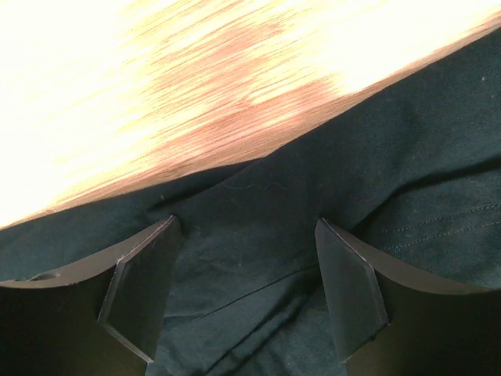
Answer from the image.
Prompt: Distance from the jaw tips to the black cloth at pixel (402, 170) along the approach axis? Answer in mm.
Response: 10 millimetres

Prompt: Sideways adjustment for the black cloth at pixel (402, 170)?
Options: 69 millimetres left | 69 millimetres right
Response: 69 millimetres right

